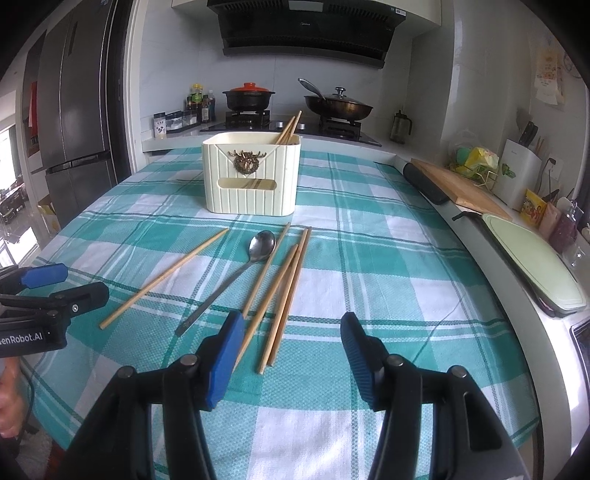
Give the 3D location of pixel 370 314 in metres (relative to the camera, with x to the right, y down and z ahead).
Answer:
(0.088, 0.066, 0.237)

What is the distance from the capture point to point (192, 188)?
1.525 feet

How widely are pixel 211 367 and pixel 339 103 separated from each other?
983mm

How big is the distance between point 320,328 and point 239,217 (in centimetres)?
24.0

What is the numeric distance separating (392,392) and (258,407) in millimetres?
134

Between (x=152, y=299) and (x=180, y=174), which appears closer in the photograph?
(x=152, y=299)

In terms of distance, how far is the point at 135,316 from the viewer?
0.203 meters

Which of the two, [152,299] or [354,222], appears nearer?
[152,299]

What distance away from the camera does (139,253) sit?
0.930 feet

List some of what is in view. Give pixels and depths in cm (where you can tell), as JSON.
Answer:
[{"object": "dark fridge", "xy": [74, 111]}, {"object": "single chopstick", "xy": [160, 277], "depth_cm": 24.7}, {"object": "green board", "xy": [535, 259]}, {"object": "cream utensil holder", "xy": [253, 177], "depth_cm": 33.9}, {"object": "red-lidded pot", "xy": [249, 100], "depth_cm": 83.1}, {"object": "wooden board", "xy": [457, 188], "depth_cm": 42.3}]

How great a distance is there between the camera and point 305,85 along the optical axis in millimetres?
627

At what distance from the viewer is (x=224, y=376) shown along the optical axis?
8.0 centimetres

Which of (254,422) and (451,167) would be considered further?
(451,167)

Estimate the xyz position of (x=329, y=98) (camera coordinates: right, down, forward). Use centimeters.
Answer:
(15.4, -63.9, 75.1)

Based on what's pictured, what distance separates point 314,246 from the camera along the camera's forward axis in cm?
32.6

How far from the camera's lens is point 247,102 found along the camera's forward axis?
2.754 feet

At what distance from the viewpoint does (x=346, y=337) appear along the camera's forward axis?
0.105 m

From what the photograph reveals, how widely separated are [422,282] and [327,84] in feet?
4.071
